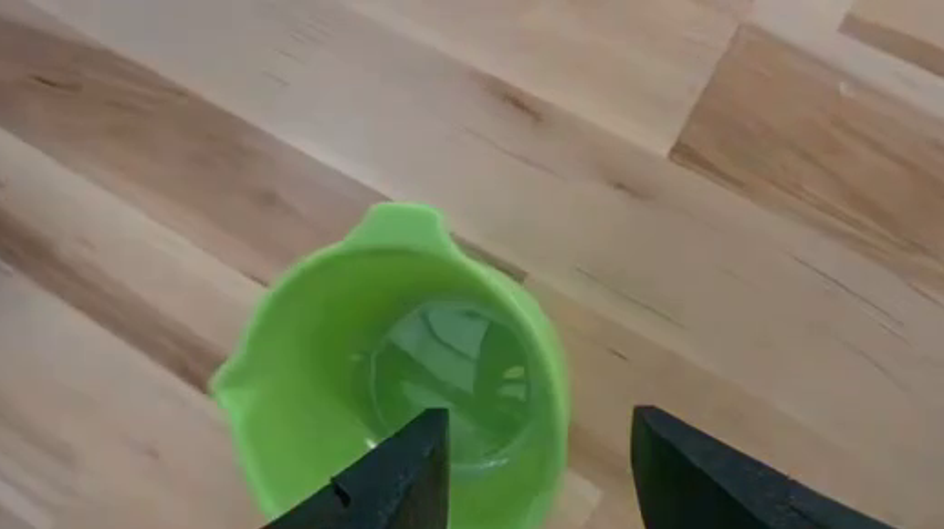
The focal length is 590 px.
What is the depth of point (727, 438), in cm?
16.0
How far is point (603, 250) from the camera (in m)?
0.163
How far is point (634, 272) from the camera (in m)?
0.161
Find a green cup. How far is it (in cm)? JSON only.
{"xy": [397, 331], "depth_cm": 17.4}
